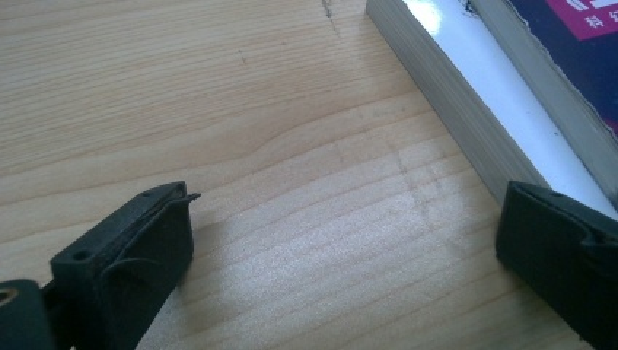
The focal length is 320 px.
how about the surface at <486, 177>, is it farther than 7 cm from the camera Yes.
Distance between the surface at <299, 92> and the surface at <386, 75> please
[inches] 1.4 in.
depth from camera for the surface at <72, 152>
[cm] 11.6 cm.
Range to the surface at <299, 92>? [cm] 12.5 cm.
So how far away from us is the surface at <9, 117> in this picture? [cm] 12.3 cm.
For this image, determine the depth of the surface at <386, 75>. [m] 0.128 m.
